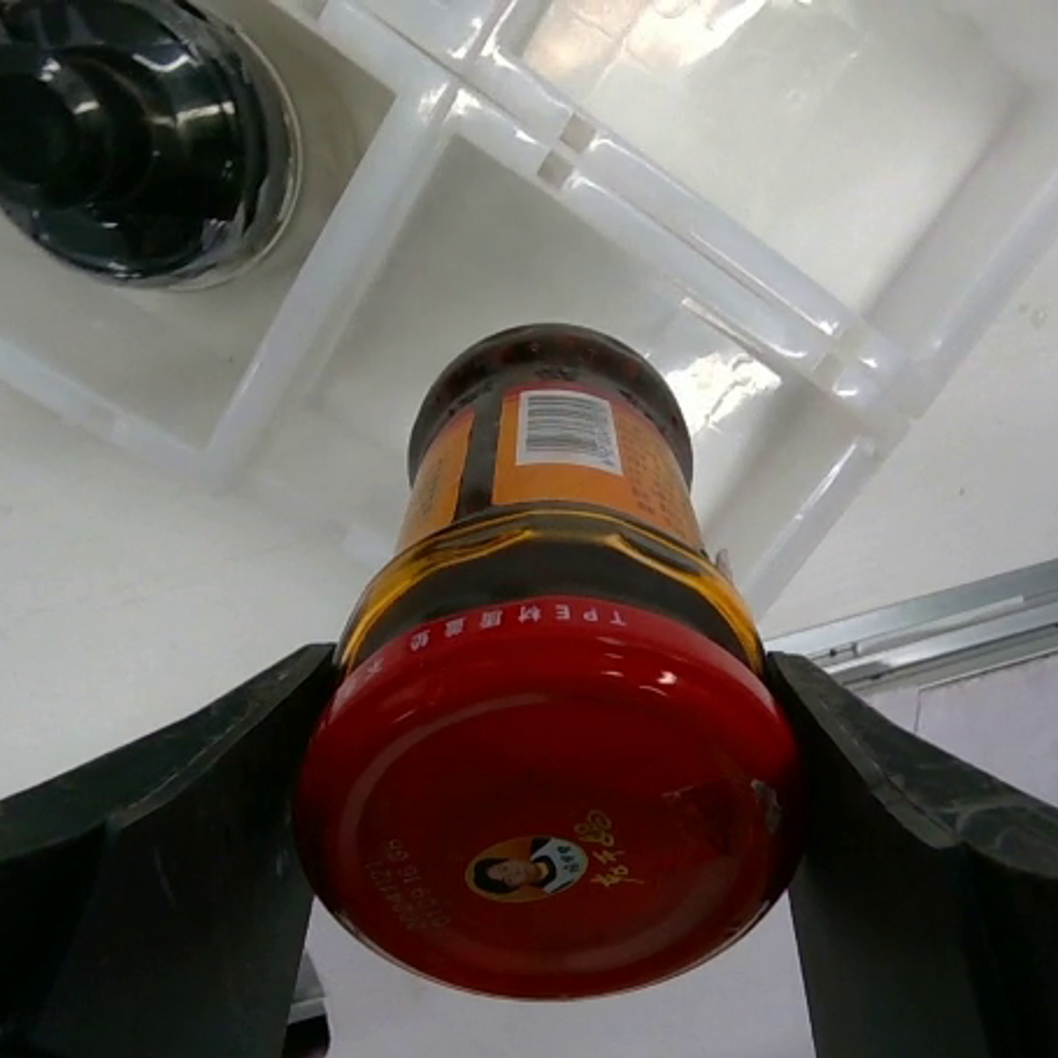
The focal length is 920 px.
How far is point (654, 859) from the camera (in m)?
0.109
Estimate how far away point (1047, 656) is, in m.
0.385
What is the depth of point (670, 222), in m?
0.228
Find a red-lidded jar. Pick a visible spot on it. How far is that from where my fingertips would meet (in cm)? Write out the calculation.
Where the fingertips would meet: at (556, 669), depth ≈ 14.9 cm
Red-lidded jar: at (552, 789), depth ≈ 10.2 cm
Ahead = object depth − fingertip depth = 10.2 − 14.9 = -4.7 cm
Right of the fingertips ≈ 0.1 cm
Down from the fingertips ≈ 0.8 cm
Distance = √(ahead² + right² + down²) = √((-4.7)² + 0.1² + 0.8²) = 4.8 cm
